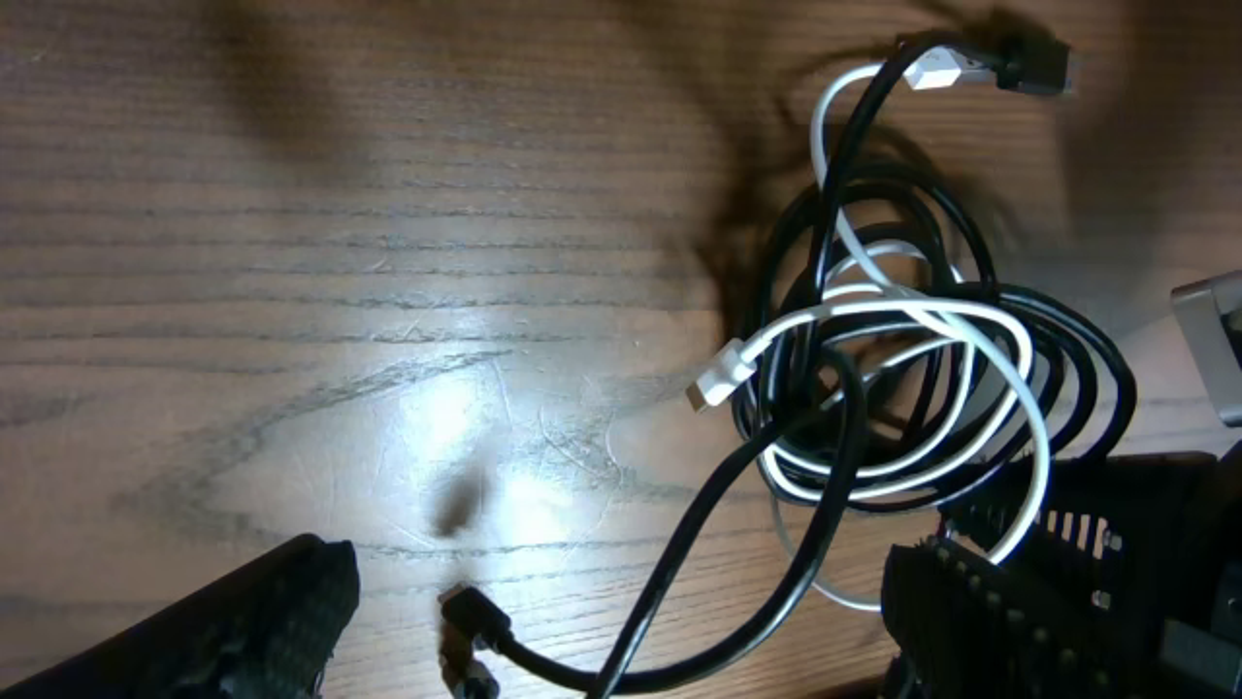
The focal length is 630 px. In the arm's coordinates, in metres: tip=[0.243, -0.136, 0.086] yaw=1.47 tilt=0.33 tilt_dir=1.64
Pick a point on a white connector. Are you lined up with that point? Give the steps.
White connector: at (730, 369)
Where the gripper would land: (510, 338)
Offset right in the picture ≈ 0.057 m
Offset up in the picture ≈ -0.006 m
Picture right, in the arm's axes = (cos(yaw), sin(yaw)) = (cos(1.47), sin(1.47)) = (0.101, 0.995)
Picture up, in the arm's axes = (-sin(yaw), cos(yaw)) = (-0.995, 0.101)
Move = offset right · picture right + offset up · picture up = 0.057 · (0.101, 0.995) + (-0.006) · (-0.995, 0.101) = (0.012, 0.056) m
Target = tip + move = (0.243, -0.136) + (0.012, 0.056) = (0.255, -0.080) m
Length of the move = √(0.012² + 0.056²) = 0.057 m
Lined up (within 0.02 m)? 0.057 ≥ 0.02, so no
